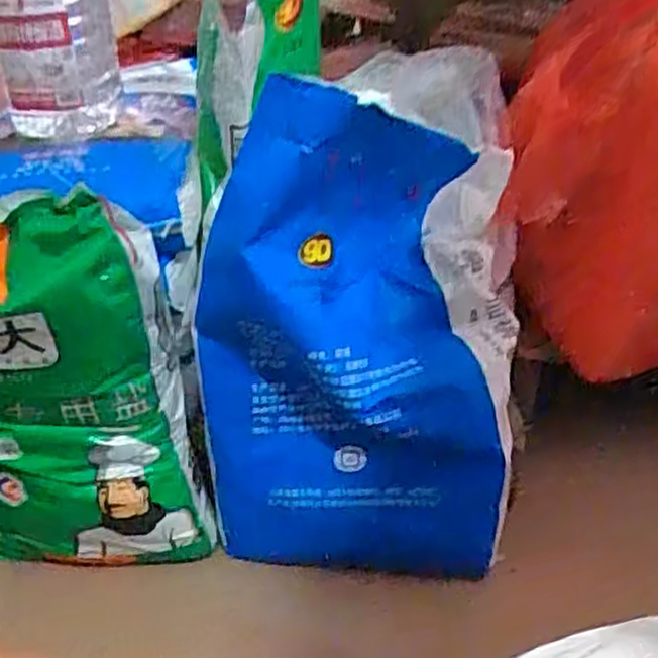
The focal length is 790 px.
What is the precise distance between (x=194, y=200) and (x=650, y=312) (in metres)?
0.606

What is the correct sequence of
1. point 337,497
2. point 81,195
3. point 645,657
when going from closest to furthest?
1. point 645,657
2. point 81,195
3. point 337,497

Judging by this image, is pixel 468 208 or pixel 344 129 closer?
pixel 344 129

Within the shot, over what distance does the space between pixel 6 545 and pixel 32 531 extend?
6.4 cm

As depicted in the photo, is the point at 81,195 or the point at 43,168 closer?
the point at 81,195

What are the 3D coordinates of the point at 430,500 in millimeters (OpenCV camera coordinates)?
(124, 213, 987)

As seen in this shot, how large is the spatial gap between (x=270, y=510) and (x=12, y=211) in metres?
0.483

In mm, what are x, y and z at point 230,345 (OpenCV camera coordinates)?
(-116, 20, 927)

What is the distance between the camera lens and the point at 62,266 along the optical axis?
824mm

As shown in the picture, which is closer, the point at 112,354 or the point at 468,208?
the point at 112,354

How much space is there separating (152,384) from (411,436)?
30.8 cm

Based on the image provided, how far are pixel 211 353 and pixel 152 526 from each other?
240mm

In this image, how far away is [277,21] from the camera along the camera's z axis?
111.3 centimetres

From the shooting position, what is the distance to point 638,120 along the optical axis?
108.5 cm

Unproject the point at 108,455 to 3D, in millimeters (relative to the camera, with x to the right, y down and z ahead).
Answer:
(-270, 154, 934)

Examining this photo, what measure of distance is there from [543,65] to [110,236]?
59.9cm

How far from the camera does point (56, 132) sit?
1.159 metres

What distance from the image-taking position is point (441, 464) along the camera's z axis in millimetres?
959

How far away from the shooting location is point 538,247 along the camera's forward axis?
111.6 cm

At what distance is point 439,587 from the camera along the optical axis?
3.479 ft

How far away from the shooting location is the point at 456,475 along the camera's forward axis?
38.14 inches

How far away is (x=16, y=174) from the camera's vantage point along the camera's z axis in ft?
3.294

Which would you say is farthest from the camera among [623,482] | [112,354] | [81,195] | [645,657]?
[623,482]
